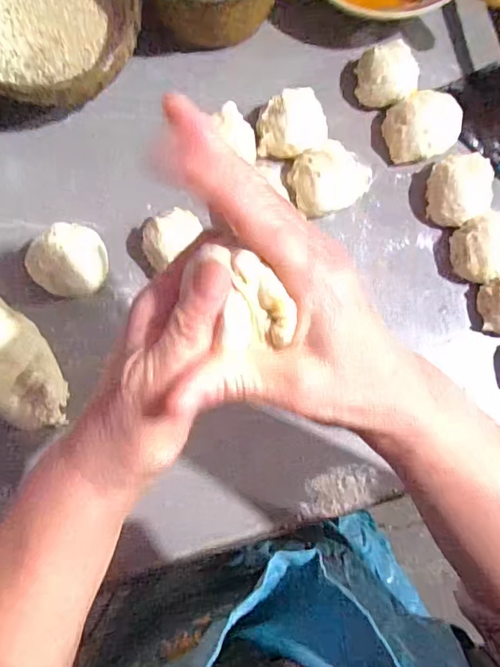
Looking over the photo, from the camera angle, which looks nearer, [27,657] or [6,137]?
[27,657]

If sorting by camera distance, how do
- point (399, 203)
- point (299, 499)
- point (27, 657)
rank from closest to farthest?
point (27, 657) → point (299, 499) → point (399, 203)

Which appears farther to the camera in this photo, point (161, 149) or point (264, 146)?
point (264, 146)

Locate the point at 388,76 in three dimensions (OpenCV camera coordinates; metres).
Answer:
(0.118, -0.218, 0.401)

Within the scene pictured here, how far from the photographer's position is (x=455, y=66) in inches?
17.25

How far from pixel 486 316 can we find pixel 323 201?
16.6 cm

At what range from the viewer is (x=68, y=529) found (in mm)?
203

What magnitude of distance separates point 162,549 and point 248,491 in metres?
0.08

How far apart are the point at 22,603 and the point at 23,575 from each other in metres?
0.01

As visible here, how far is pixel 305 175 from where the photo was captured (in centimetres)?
39.1

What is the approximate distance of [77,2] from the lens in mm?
404

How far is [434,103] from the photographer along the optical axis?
40.3 cm

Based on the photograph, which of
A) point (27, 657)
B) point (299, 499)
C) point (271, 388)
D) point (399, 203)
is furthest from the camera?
point (399, 203)

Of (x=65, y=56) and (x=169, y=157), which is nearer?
(x=169, y=157)

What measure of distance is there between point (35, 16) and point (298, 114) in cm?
24.4

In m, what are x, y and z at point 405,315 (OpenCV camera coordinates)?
(0.132, -0.015, 0.399)

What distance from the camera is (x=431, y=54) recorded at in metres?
0.44

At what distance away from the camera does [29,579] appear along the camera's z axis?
0.20m

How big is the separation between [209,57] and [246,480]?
0.36 m

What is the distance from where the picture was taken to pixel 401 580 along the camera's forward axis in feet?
1.68

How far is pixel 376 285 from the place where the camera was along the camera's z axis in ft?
1.31

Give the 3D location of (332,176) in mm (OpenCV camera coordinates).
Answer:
(69, -131, 392)

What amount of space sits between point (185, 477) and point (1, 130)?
33.7cm
